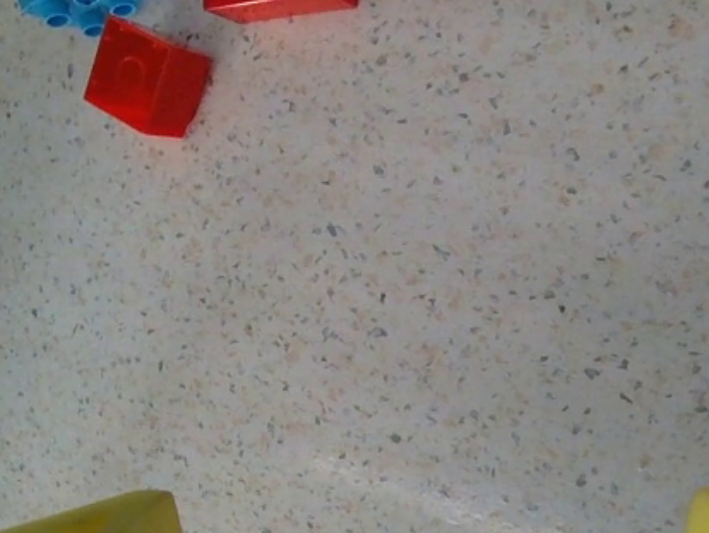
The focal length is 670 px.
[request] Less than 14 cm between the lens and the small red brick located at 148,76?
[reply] Nope.
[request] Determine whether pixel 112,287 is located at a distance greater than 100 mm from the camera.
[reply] Yep.
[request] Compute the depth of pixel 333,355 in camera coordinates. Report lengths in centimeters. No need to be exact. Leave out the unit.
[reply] 24
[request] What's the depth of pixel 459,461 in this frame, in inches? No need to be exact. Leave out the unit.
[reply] 9
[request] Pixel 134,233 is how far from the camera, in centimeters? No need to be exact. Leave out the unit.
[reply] 28
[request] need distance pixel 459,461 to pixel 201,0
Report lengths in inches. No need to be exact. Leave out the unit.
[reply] 7
